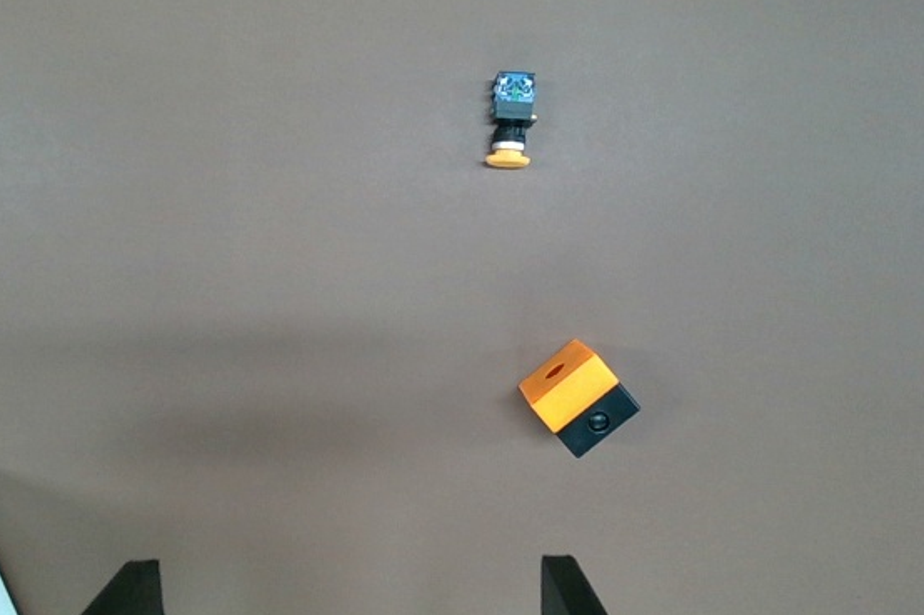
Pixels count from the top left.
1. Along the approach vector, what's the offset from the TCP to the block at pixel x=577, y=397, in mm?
385 millimeters
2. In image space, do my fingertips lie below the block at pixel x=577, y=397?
yes
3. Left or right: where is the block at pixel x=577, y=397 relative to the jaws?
right
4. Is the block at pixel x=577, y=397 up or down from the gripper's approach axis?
down
